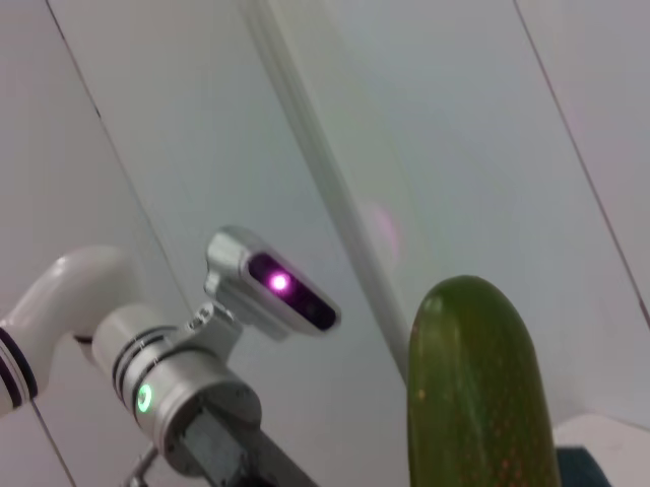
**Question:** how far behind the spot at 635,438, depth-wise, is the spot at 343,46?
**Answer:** Approx. 25.9 cm

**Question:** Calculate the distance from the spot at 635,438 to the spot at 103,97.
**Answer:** Approx. 109.1 cm

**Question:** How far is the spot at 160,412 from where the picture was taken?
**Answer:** Approx. 33.3 cm

